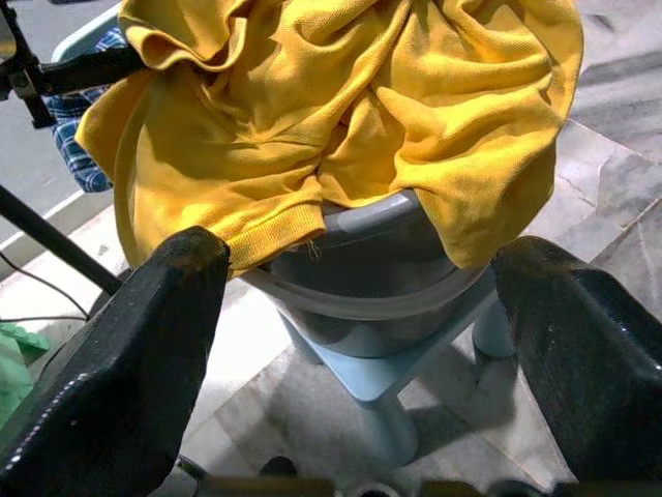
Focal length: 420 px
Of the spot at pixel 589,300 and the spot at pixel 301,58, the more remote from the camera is the spot at pixel 301,58.
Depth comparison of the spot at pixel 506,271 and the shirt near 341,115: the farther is the shirt near 341,115.
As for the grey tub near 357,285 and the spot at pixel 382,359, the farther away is the spot at pixel 382,359.
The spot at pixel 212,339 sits 3.6in from the camera.
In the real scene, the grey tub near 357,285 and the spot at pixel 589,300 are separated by 7.9in, point to point.
